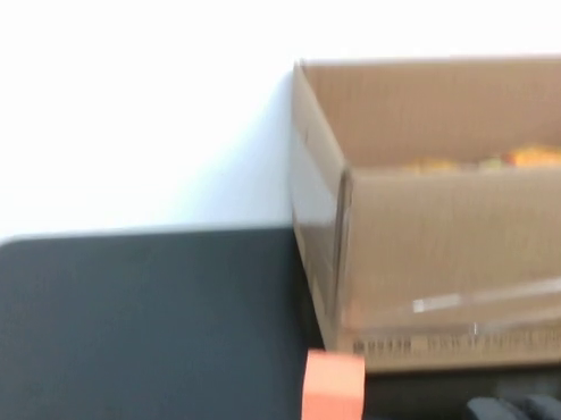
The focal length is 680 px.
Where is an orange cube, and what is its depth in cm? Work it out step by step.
Location: (332, 413)
Edge pixels: (302, 412), (361, 419)
Size in the image = sqrt((361 - 302)**2 + (419 - 412)**2) = 59 px
True size ~ 3.6 cm
Depth = focal length * true size / size in the image = 680 * 3.6 / 59 = 41.5 cm
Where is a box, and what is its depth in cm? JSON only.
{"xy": [468, 268], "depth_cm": 43.8}
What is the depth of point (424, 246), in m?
0.425
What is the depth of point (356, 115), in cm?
59.6
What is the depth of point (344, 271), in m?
0.435
